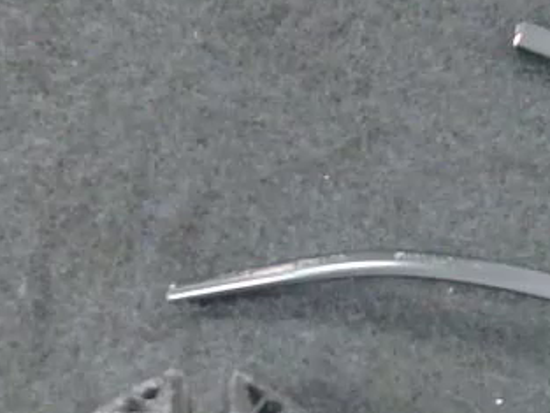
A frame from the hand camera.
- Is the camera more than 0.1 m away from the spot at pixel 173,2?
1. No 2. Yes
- 2
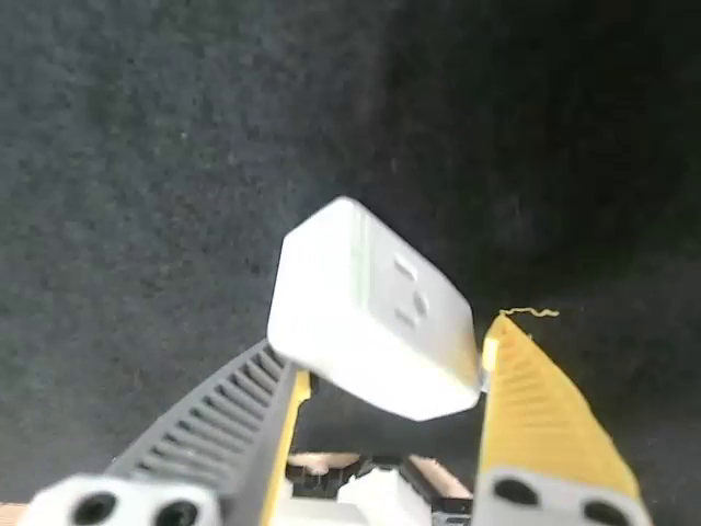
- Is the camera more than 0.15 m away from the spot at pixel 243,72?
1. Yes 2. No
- 2
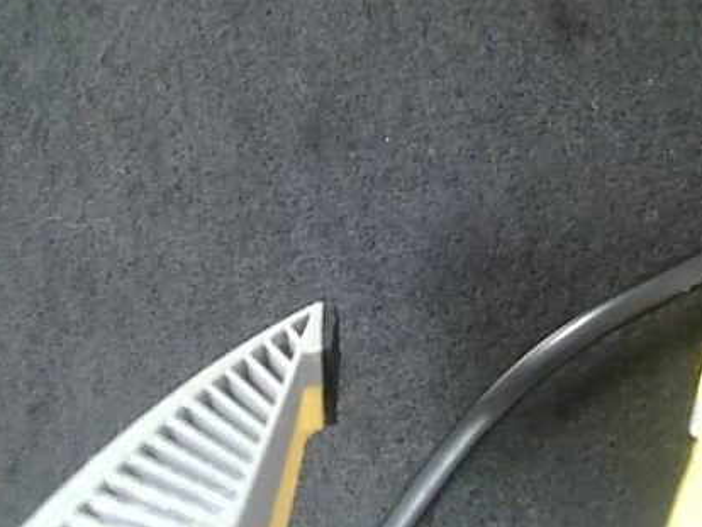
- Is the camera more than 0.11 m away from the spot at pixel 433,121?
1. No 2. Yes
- 2
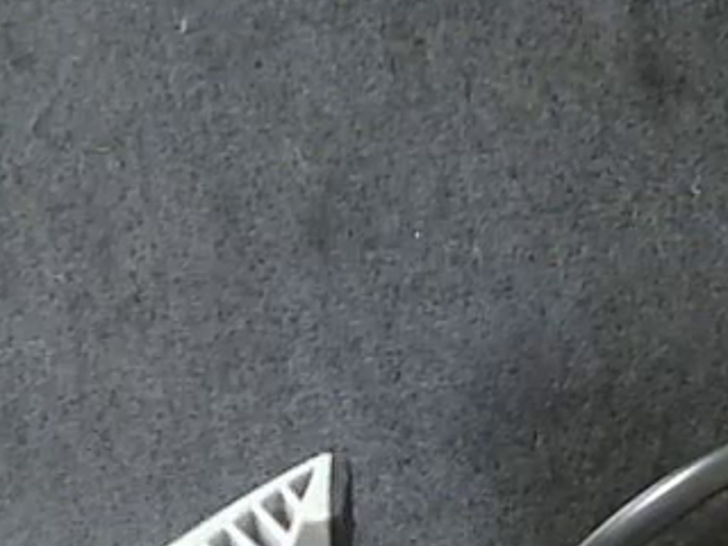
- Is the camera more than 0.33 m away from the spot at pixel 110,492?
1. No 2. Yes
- 1
